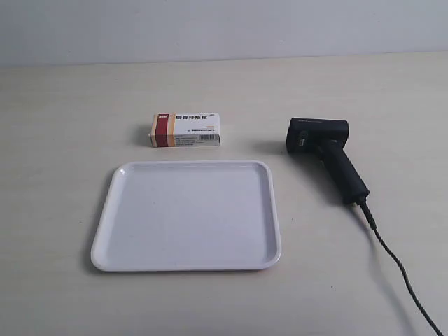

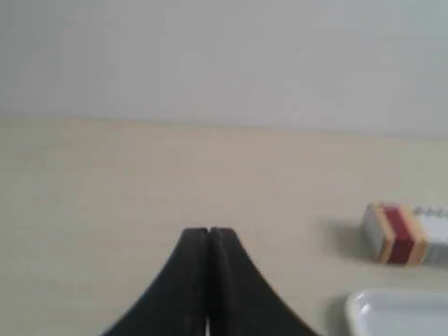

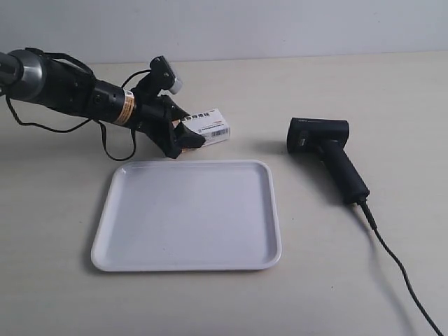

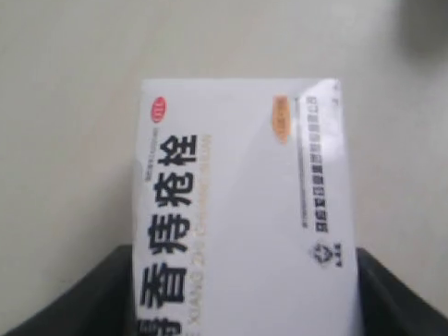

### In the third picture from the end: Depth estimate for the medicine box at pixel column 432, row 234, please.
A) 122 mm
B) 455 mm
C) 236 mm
B) 455 mm

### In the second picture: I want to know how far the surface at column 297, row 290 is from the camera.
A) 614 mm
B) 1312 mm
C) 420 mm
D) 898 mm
C) 420 mm

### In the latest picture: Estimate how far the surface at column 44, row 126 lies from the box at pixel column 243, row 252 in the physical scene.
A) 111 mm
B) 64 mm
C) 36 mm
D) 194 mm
A) 111 mm

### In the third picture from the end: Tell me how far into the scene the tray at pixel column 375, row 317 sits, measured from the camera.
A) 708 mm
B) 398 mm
B) 398 mm

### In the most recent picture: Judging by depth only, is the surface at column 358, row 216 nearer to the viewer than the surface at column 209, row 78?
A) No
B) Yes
B) Yes

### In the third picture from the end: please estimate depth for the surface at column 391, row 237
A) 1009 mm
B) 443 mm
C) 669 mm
B) 443 mm

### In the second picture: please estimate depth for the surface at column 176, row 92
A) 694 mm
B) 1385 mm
A) 694 mm

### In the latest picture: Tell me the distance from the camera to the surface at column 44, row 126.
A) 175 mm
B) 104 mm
A) 175 mm

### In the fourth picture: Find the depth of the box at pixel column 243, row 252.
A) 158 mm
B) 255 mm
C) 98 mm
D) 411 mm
C) 98 mm

